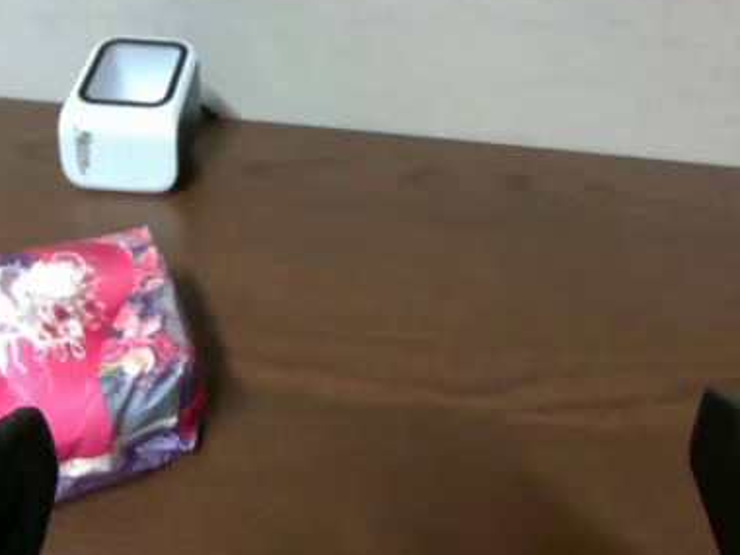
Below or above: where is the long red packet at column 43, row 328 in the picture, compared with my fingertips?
Above

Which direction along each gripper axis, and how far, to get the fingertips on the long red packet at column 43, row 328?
Left: 131 mm, then down: 74 mm, then forward: 146 mm

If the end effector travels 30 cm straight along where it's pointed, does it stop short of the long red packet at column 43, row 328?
No

